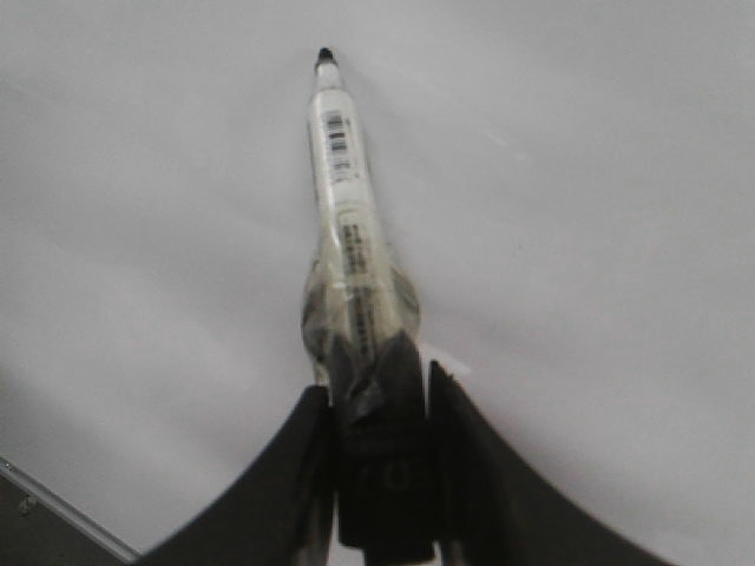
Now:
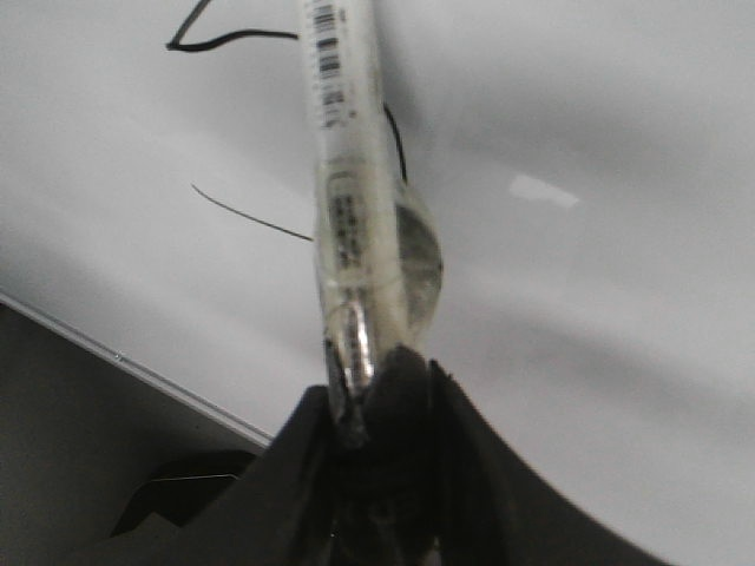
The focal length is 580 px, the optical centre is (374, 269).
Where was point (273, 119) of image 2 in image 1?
[212, 272]
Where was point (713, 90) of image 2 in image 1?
[476, 295]
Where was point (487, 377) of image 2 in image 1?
hidden
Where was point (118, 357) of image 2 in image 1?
[9, 466]
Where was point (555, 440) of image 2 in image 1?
hidden
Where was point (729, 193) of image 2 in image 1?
[490, 357]
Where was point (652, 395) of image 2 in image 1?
hidden
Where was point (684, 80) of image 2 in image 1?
[461, 288]
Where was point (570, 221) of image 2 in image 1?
hidden
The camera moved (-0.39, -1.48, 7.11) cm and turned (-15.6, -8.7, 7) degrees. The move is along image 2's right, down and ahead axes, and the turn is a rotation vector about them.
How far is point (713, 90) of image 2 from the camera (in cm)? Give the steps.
In image 1: (476, 295)
Lens distortion: small
With the camera's turn undone = (476, 295) rotated by (15.6, 8.7, -7) degrees = (567, 113)
Shift in x = 567 - 713 = -146 px
Pixels from centre = 567 - 374 = 193 px
Depth = (focal length * move right - pixels from centre * move ahead) / shift = (580 * (-0.39) - 193 * 7.11) / (-146) = (-226.2 - 1372.23) / (-146) = -1598.43 / (-146) = 10.9 cm
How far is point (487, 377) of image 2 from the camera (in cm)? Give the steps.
In image 1: hidden, so can't triangulate
Estimated depth: about 20.9 cm
